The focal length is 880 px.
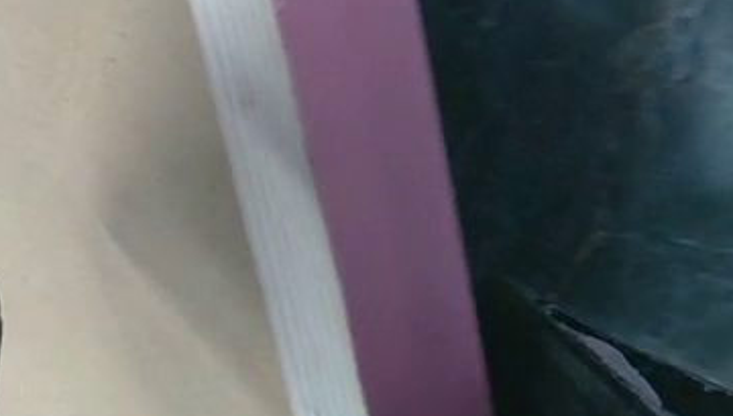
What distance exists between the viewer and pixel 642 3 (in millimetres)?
127

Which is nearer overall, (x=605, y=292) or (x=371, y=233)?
(x=371, y=233)

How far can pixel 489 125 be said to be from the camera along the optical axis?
0.489 ft

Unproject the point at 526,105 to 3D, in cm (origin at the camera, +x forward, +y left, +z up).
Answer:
(14.4, -2.5, 1.6)

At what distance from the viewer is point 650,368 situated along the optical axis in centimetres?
10.6

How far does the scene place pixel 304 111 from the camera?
10.1 cm

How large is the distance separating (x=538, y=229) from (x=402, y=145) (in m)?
0.050

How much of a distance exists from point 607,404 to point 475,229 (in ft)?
0.201

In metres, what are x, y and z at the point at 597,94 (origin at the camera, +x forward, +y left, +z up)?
(0.136, -0.034, 0.017)

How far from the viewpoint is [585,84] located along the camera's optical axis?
136 mm

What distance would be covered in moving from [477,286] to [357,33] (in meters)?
0.071

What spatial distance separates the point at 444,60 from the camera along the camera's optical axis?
15.0 centimetres

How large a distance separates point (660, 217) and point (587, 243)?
0.043 ft

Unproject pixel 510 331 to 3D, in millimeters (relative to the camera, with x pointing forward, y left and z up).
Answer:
(133, -20, -18)

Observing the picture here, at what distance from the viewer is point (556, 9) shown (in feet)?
0.442

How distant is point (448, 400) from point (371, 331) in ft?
0.050

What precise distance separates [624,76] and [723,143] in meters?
0.016

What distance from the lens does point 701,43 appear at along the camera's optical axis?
0.124 m

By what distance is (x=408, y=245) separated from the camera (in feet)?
0.362
